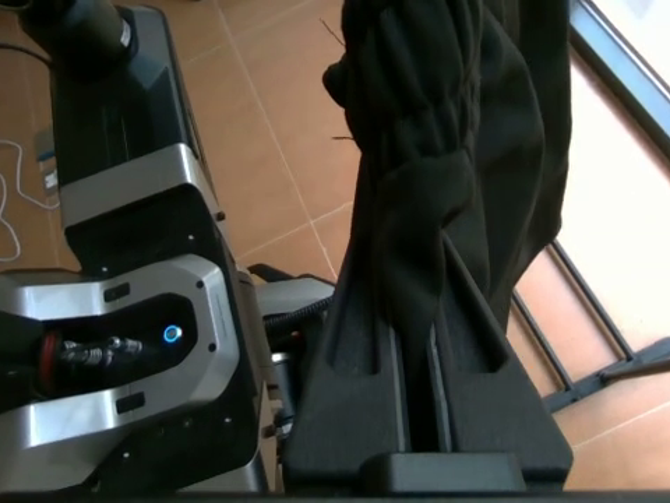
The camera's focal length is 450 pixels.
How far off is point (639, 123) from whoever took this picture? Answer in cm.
Its depth is about 114.6 centimetres.
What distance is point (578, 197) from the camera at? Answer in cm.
Somewhere near 113.2 centimetres.
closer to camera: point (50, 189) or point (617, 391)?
Point (617, 391) is nearer the lens.
